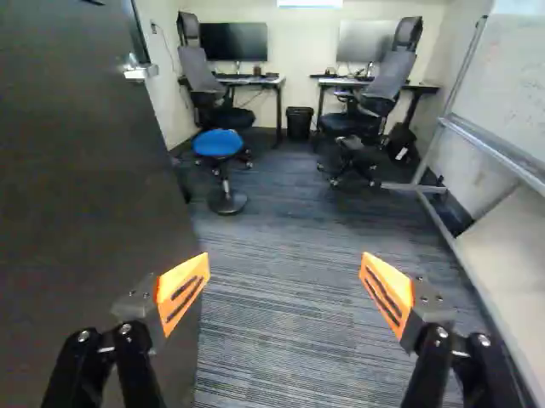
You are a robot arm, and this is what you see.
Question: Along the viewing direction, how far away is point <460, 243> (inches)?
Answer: Its depth is about 51.1in.

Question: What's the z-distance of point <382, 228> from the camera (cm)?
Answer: About 149.2cm from the camera.

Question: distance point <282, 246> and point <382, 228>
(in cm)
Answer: Just about 76.2cm.

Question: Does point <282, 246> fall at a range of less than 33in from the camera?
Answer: No.

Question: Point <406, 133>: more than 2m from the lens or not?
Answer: Yes.

